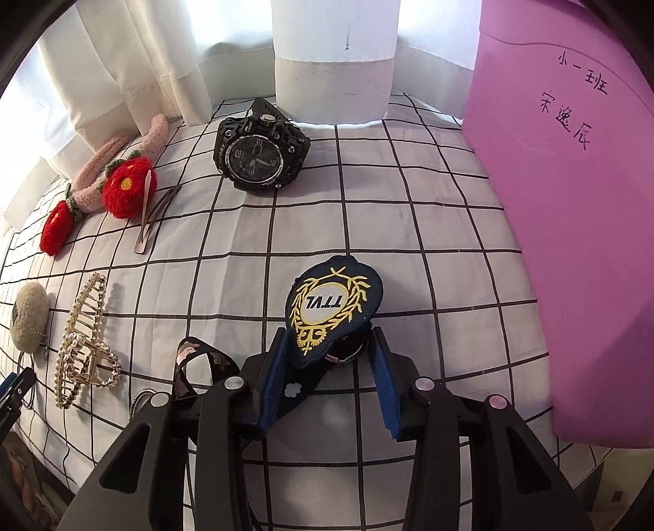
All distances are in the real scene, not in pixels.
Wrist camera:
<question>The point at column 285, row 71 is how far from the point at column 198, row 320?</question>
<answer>21.0 centimeters.</answer>
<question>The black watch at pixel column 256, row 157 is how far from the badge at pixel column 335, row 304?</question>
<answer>10.8 centimeters.</answer>
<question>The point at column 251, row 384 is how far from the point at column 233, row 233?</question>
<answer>10.7 centimeters.</answer>
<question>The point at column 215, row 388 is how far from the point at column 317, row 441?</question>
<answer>6.3 centimeters.</answer>
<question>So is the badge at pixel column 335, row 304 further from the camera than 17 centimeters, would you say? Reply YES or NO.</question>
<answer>NO.</answer>
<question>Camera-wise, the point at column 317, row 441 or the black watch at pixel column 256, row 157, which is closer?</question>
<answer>The point at column 317, row 441.</answer>
